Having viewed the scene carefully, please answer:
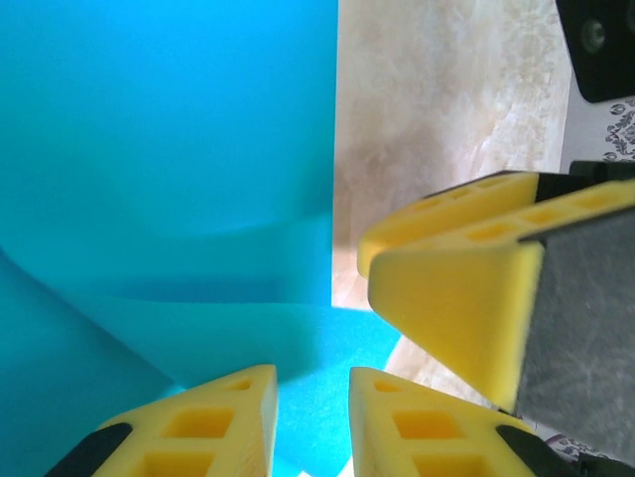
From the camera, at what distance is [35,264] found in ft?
0.228

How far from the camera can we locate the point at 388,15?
14.3 cm

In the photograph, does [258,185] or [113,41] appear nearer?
[113,41]

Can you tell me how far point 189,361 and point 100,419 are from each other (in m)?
0.022

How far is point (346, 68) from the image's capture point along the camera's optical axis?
0.130 m

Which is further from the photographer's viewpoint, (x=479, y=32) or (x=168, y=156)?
(x=479, y=32)

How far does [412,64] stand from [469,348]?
5.20 inches

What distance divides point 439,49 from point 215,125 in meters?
0.133

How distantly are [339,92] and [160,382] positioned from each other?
101 mm

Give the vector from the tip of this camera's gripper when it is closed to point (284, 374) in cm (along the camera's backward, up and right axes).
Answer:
(-0.6, 0.0, -0.8)

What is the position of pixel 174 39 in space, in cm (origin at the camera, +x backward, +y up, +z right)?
(-8.3, 4.3, -2.9)

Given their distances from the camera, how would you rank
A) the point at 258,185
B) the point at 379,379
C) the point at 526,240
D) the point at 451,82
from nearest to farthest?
the point at 526,240 → the point at 379,379 → the point at 258,185 → the point at 451,82

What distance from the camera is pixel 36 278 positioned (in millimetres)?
70

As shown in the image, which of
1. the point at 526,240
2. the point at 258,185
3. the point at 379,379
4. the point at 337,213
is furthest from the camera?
the point at 337,213

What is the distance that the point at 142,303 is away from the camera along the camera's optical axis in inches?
3.21

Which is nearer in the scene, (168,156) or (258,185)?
(168,156)

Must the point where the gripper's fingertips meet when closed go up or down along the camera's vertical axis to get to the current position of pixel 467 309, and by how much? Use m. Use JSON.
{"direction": "up", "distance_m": 0.022}

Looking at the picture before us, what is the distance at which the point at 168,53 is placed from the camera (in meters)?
0.082

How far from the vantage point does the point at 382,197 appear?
0.160 m

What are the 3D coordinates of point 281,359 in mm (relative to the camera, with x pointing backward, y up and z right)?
(-97, -29, -7)

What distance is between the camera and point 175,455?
58 mm

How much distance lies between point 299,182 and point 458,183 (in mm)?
136

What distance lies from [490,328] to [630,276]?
0.023m

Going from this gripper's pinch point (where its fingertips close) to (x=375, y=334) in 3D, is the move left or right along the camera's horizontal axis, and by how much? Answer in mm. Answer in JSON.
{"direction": "right", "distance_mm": 18}

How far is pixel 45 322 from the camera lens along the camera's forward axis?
7.2 cm

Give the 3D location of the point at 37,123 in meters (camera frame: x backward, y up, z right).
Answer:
(-0.067, 0.020, -0.047)

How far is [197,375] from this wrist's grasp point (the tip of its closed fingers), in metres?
0.027
